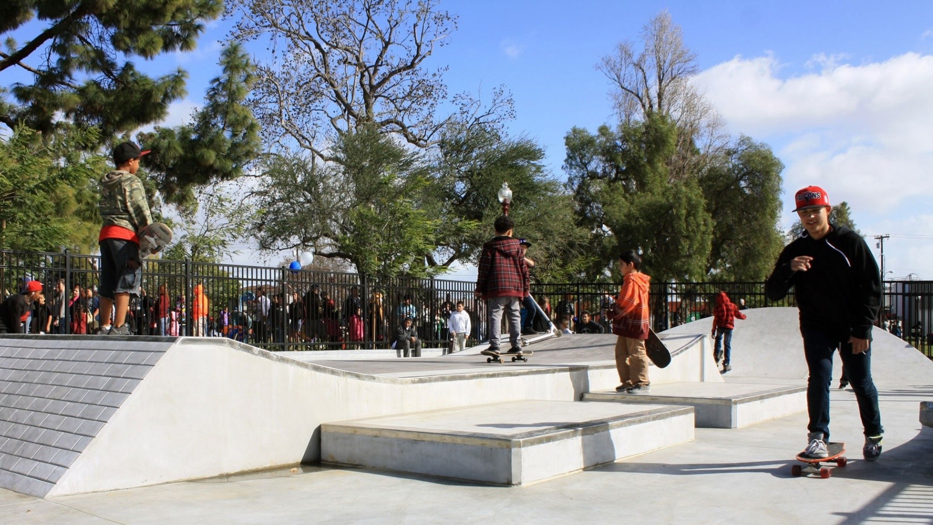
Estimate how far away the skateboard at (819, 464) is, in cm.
480.9
